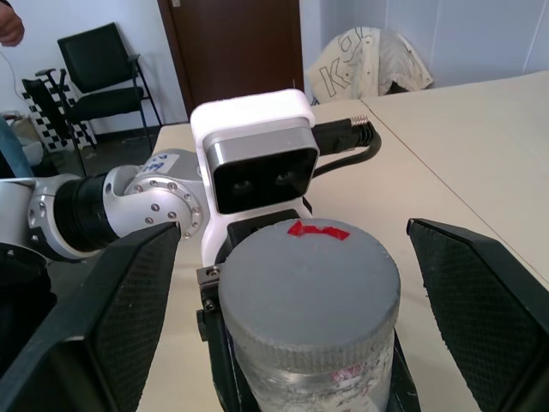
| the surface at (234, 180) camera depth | 4.9in |
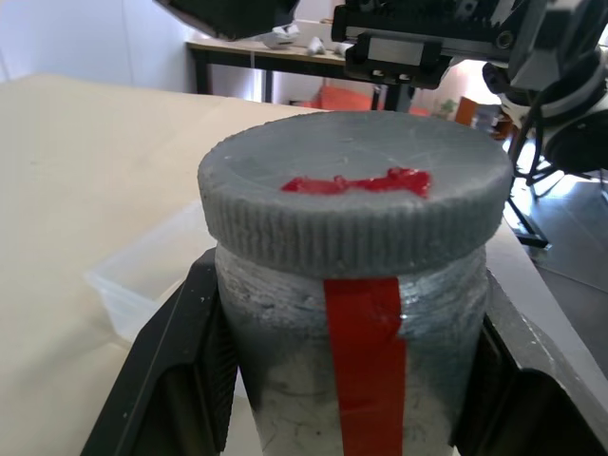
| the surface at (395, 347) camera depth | 2.2in |
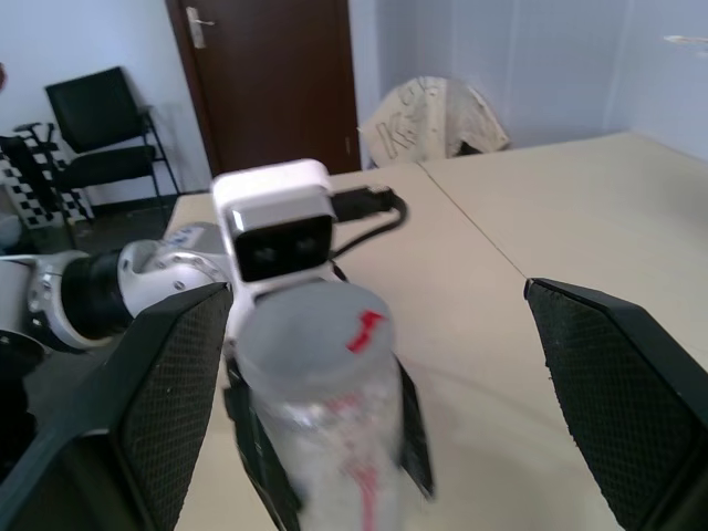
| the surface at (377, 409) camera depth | 4.8in |
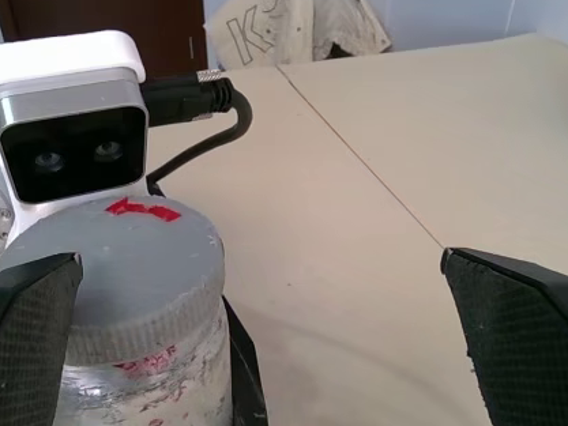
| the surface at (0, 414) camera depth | 2.4in |
